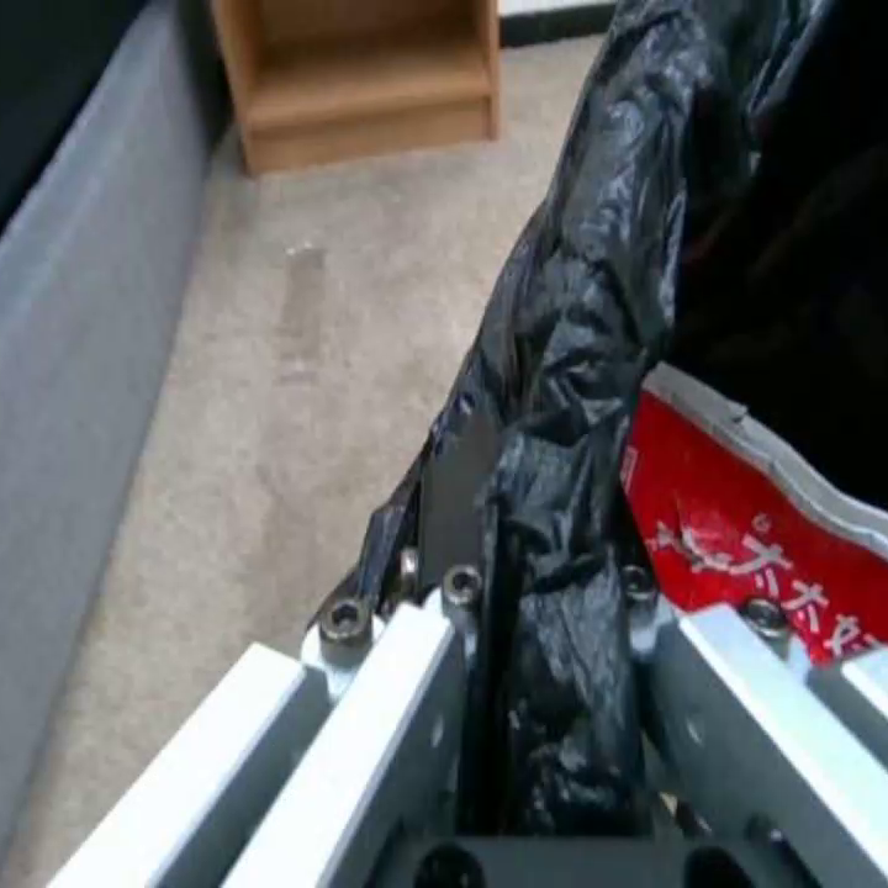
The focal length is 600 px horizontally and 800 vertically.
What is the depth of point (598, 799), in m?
0.083
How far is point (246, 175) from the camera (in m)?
0.933
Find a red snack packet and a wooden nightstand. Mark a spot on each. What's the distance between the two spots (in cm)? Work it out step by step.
Red snack packet: at (801, 555), depth ≈ 22.9 cm
Wooden nightstand: at (358, 75), depth ≈ 96.2 cm
Difference across the image ≈ 55.0 cm
Depth difference = 96.2 - 22.9 = 73.3 cm
Total distance = √(difference across the image² + depth difference²) = √(55.0² + 73.3²) = 91.6 cm
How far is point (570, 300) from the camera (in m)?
0.107
